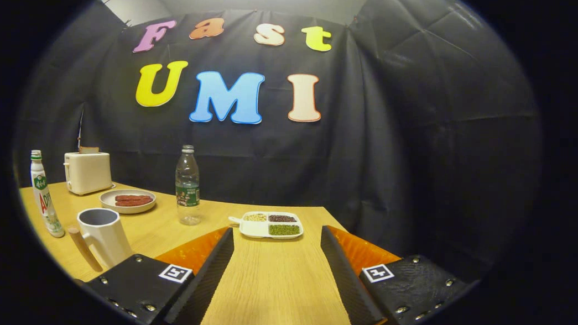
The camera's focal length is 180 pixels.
Query: Which is farther out, the spot at (293, 88) or the spot at (279, 223)?
Result: the spot at (293, 88)
Query: Is it the spot at (403, 198) or the spot at (228, 41) that's closer to the camera?
Result: the spot at (403, 198)
Query: Find the distance between the spot at (317, 222) and the camera. (Unit: m)
Result: 0.477 m
Query: How much distance separates the camera from the spot at (372, 154) in m?
Result: 0.720 m
Query: how about the spot at (383, 75), is it farther than 2 m from the camera
(Y/N)
Result: N
